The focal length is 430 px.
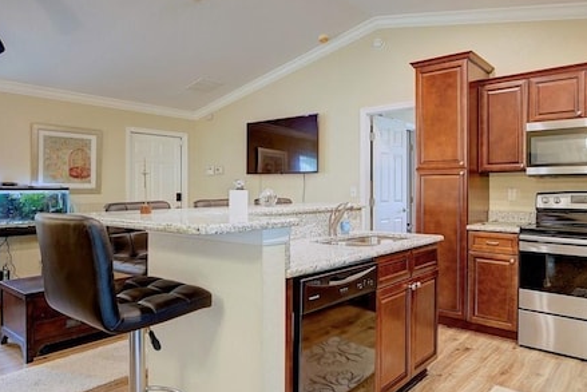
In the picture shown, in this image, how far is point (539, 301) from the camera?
341cm

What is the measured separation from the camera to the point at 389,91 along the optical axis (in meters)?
4.95

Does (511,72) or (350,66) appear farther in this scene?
(350,66)

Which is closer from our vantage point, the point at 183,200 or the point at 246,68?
the point at 246,68

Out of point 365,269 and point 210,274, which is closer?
point 210,274

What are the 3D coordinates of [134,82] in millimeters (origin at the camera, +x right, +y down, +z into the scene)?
(-2020, -1442, 5422)

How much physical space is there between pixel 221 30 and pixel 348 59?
1614 mm

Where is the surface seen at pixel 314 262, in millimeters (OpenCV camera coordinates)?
(93, 293, 1910)

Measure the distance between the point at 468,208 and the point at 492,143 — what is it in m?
0.63

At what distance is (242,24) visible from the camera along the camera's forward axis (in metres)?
4.57

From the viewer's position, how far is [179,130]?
22.1ft

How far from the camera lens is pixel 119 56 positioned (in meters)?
4.70

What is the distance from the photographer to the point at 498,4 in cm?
393

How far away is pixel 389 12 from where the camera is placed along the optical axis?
15.1 feet

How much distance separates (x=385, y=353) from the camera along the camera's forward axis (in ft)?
7.77

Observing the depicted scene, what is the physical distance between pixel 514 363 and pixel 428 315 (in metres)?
0.92

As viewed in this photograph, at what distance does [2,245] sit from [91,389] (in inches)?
119

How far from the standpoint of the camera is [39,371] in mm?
2900

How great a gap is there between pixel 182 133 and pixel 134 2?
3.12 meters

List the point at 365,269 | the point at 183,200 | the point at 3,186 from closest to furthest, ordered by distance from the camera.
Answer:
the point at 365,269 → the point at 3,186 → the point at 183,200

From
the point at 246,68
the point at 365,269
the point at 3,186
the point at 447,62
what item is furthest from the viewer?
the point at 246,68

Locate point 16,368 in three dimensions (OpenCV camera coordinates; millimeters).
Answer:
(-1895, 1179, 2945)

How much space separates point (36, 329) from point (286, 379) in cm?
223
